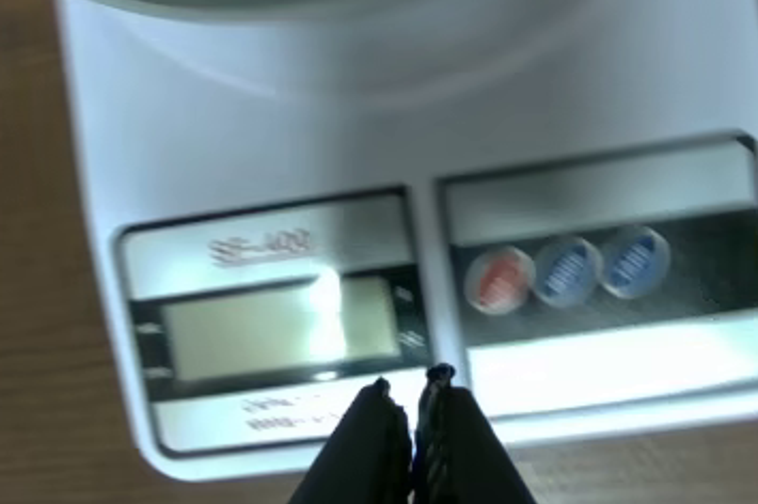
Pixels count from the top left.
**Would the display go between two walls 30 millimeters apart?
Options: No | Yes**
Yes

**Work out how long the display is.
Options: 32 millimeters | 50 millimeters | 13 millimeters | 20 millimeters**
50 millimeters

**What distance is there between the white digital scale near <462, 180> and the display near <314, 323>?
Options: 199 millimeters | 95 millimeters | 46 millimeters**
46 millimeters

